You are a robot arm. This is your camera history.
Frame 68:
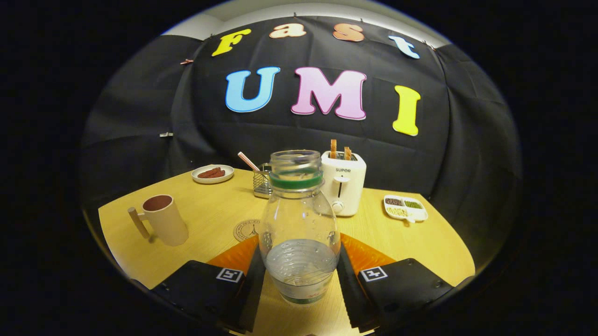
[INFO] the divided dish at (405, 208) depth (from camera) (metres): 0.405
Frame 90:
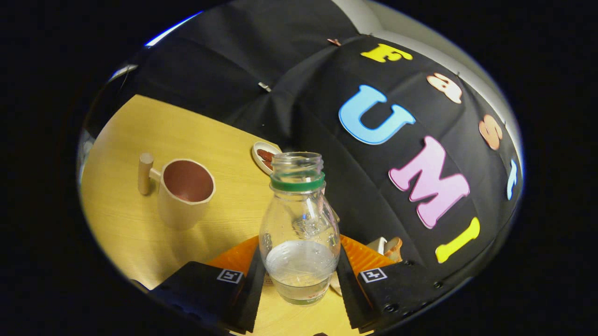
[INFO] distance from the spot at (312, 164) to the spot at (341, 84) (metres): 0.828
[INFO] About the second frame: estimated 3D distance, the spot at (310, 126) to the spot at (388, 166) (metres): 0.437
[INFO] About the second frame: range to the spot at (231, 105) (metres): 0.937
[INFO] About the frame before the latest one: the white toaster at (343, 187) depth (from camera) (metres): 0.365
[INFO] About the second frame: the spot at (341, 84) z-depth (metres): 0.675
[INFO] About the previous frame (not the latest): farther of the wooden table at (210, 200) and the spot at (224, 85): spot at (224, 85)
